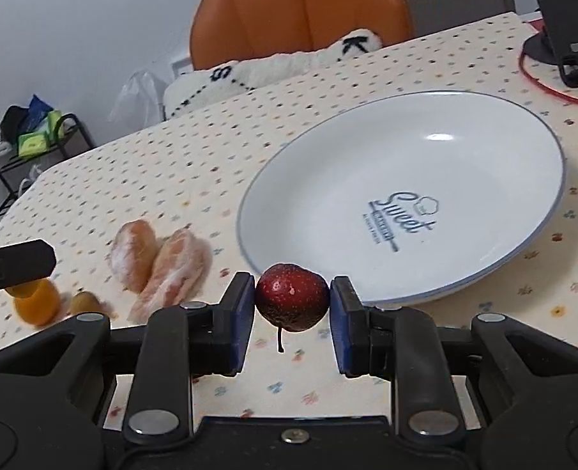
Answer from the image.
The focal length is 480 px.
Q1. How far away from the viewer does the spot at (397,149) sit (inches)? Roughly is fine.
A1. 14

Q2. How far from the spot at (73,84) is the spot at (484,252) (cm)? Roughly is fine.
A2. 199

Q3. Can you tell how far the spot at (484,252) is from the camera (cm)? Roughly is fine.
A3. 25

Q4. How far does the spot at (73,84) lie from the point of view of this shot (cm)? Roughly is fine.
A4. 183

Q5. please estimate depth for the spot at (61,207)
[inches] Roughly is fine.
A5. 21

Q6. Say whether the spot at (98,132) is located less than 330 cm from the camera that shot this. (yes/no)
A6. Yes.

